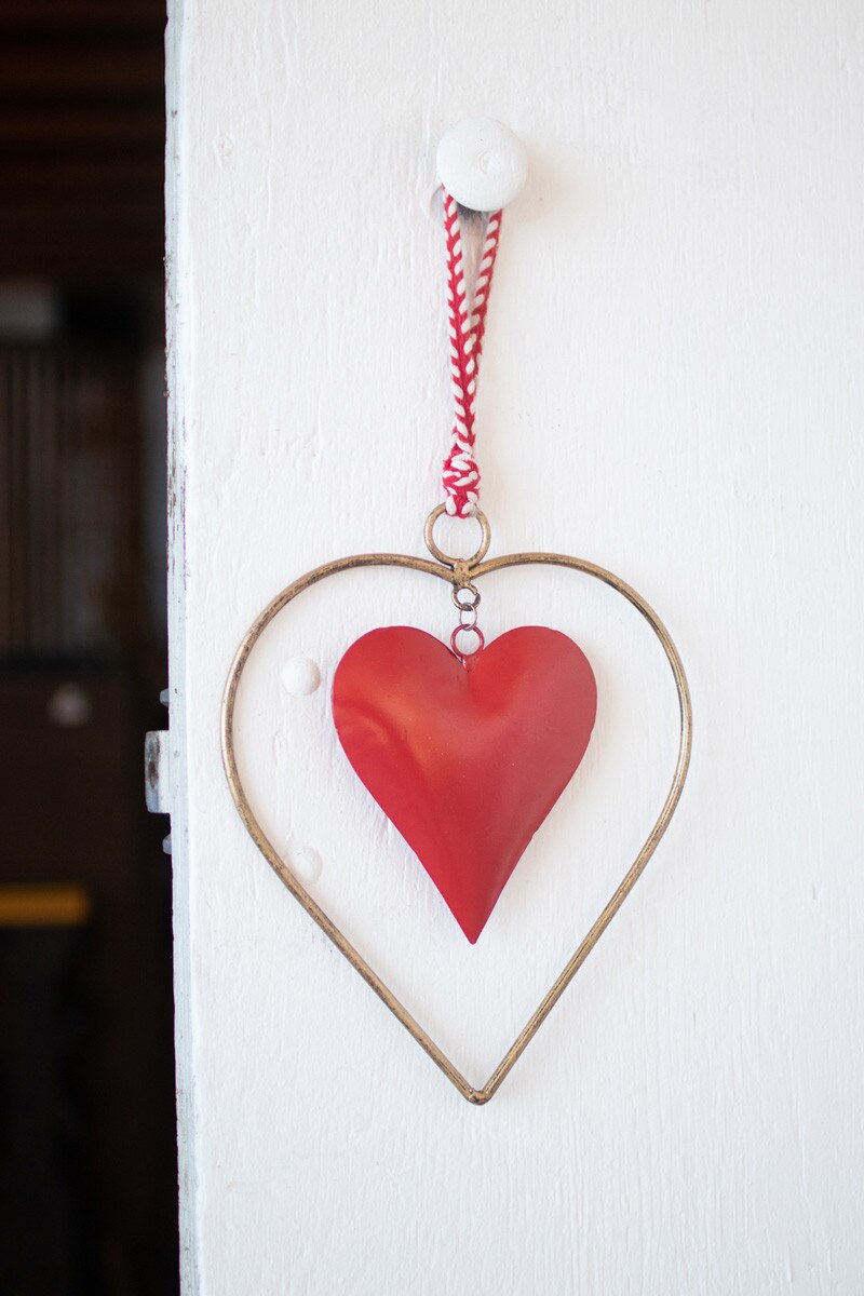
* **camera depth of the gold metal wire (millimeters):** 555
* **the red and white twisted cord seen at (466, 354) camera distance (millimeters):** 570
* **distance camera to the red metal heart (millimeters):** 558
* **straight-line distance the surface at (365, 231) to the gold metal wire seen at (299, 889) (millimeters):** 227
